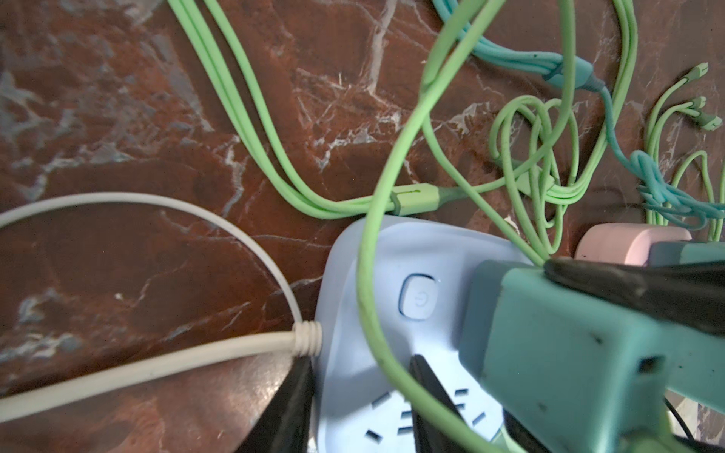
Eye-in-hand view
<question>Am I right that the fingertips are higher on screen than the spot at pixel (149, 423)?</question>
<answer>yes</answer>
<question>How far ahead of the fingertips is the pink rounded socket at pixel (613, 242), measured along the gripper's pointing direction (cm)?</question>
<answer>7.7 cm</answer>
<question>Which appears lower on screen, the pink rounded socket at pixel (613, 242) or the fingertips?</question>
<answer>the fingertips</answer>
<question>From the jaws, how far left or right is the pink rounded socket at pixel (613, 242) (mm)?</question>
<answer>right 163 mm</answer>
